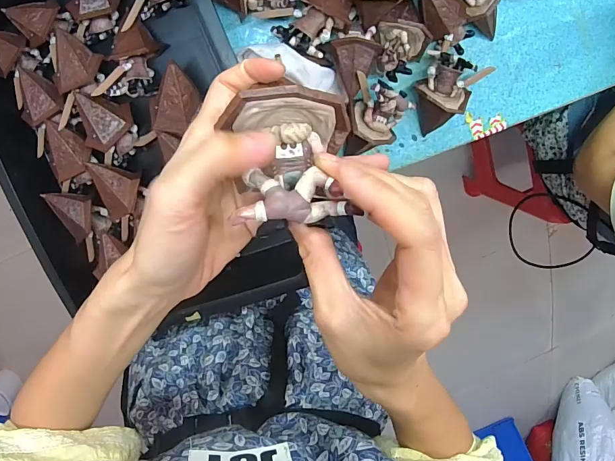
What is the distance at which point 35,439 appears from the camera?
22.8 cm

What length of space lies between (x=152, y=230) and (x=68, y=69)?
0.32 metres

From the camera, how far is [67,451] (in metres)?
0.23

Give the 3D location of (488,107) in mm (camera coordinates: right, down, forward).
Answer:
(228, -147, 467)

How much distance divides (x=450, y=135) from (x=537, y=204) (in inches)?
19.73

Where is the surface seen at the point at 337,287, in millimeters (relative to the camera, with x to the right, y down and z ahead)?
(15, 27, 197)

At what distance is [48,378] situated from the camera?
229 mm

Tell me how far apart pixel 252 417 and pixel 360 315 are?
0.800 ft

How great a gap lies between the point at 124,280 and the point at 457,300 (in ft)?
0.53

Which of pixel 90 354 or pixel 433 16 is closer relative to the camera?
pixel 90 354

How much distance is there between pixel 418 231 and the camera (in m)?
0.16

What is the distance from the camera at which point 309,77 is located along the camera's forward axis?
39.3 centimetres

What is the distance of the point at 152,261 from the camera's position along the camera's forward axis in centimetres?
18.0

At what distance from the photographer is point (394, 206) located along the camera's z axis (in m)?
0.16

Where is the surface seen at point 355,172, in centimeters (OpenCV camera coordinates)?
(2.0, -2.3, 16.9)

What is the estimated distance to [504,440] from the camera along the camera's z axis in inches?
59.73

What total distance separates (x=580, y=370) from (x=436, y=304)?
1801 mm

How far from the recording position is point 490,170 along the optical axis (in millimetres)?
1039

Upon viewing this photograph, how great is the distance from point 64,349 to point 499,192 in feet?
3.52
